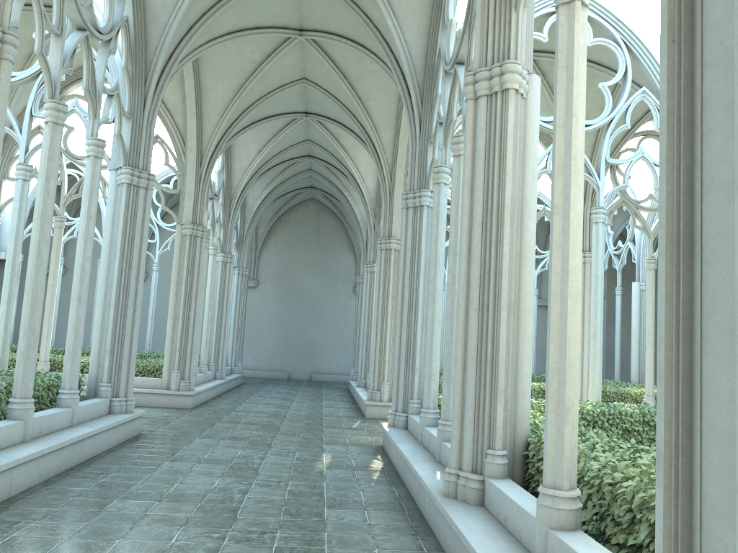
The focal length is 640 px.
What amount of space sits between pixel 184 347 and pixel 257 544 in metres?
9.78

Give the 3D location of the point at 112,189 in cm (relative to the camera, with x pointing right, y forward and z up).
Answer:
(-397, 990, 136)

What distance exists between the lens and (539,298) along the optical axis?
27.9 m

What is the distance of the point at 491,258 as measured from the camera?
17.6ft

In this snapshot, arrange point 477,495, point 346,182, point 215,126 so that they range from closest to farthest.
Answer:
point 477,495 < point 215,126 < point 346,182

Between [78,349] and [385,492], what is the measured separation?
4.27 m

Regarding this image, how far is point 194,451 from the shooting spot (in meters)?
8.72

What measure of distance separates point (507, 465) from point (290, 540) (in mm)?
1838

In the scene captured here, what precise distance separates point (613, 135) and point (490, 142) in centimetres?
604

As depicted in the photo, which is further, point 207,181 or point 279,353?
point 279,353

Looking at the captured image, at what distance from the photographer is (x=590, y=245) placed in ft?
49.6

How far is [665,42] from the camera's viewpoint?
221cm

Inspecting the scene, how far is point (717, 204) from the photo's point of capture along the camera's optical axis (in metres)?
1.99

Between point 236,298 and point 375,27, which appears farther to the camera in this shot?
point 236,298

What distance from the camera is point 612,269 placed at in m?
28.4

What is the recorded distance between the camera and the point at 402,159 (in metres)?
14.6

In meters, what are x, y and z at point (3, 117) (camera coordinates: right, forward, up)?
(-3.11, 5.43, 1.35)

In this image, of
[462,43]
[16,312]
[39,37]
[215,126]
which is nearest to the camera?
[39,37]

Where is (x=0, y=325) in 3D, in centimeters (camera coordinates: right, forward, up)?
(-554, 961, -74)

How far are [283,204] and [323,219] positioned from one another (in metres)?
2.05

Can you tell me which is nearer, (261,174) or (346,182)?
(261,174)

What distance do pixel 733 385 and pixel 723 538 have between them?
44 cm

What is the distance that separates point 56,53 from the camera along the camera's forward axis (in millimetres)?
7193
